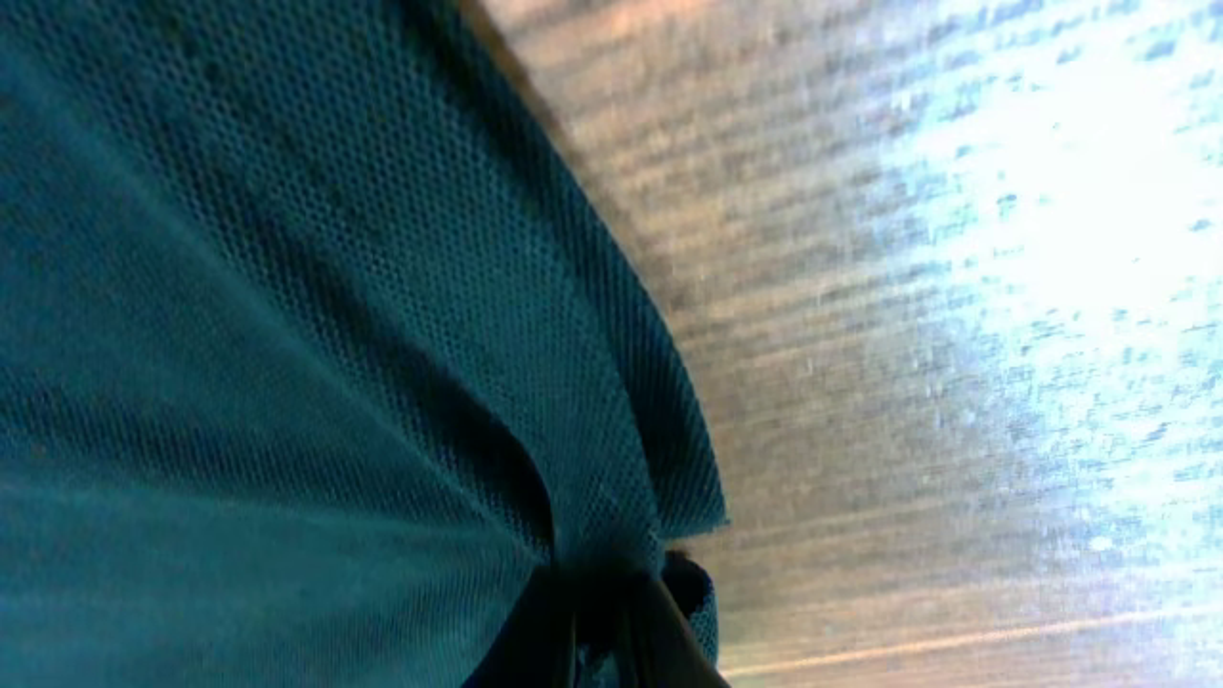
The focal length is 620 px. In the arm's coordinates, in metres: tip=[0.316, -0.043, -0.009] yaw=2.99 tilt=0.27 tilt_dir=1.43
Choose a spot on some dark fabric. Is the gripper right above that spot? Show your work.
Dark fabric: pixel (350, 413)
Going straight down, the gripper lands at: (604, 552)
Gap right in the picture ≈ -0.031 m
Gap up in the picture ≈ 0.032 m
Picture right, in the arm's axes = (cos(yaw), sin(yaw)) = (cos(2.99), sin(2.99)) = (-0.989, 0.151)
Picture up, in the arm's axes = (-sin(yaw), cos(yaw)) = (-0.151, -0.989)
Move = gap right × picture right + gap up × picture up = -0.031 × (-0.989, 0.151) + 0.032 × (-0.151, -0.989) = (0.026, -0.036) m
Target = tip + move = (0.316, -0.043) + (0.026, -0.036) = (0.342, -0.079) m
Distance to move = √(0.026² + (-0.036)²) = 0.044 m
Lined up (within 0.02 m)? 0.044 ≥ 0.02, so no
